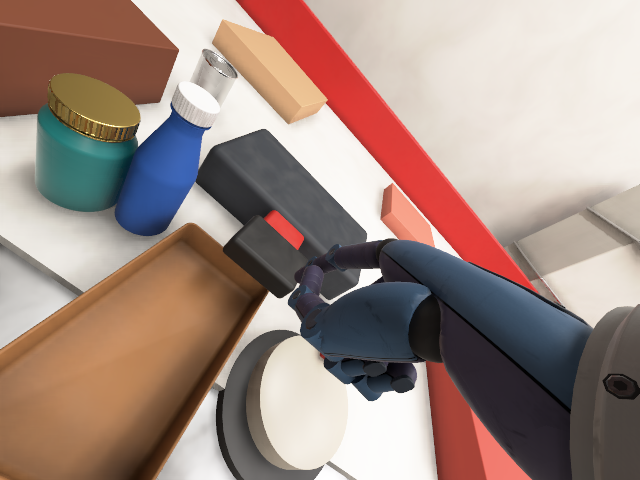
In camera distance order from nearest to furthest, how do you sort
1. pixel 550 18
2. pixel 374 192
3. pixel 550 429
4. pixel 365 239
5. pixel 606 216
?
pixel 550 429 → pixel 365 239 → pixel 374 192 → pixel 550 18 → pixel 606 216

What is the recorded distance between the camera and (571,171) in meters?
1.56

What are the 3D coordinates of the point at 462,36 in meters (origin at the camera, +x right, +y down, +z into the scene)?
(0.795, -1.135, 1.359)

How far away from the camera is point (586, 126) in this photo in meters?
1.43

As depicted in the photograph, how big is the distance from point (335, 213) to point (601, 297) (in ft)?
6.28

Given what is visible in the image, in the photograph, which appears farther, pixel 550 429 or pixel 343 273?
pixel 343 273

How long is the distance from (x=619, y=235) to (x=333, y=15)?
2.02m

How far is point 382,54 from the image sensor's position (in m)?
1.49

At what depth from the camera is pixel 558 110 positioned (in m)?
1.42

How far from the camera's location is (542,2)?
1.22m

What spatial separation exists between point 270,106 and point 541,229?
82.15 inches

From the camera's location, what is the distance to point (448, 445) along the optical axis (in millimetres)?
426

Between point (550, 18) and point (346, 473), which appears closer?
point (346, 473)

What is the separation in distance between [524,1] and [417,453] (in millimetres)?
1974

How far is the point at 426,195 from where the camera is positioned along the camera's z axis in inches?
53.09

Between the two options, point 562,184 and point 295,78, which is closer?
point 295,78

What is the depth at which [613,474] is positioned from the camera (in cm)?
3.8

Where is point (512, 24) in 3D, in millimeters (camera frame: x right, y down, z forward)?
(1017, -1138, 1287)

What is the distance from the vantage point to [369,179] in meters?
1.05

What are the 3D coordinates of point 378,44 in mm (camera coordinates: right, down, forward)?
(353, -1179, 1469)

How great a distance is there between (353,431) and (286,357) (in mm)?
172

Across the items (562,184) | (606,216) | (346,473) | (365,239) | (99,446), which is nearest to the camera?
(99,446)

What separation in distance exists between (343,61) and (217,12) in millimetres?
539
